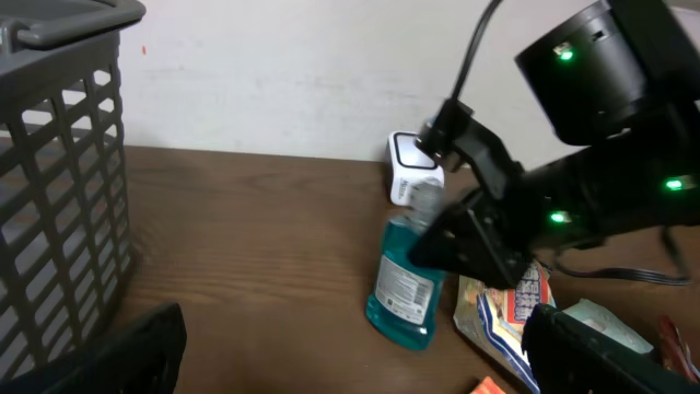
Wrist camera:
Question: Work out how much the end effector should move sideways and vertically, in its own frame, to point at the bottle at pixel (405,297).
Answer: 5.0 cm right; 16.0 cm down.

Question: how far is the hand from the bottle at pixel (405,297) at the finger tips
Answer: 25.4 cm.

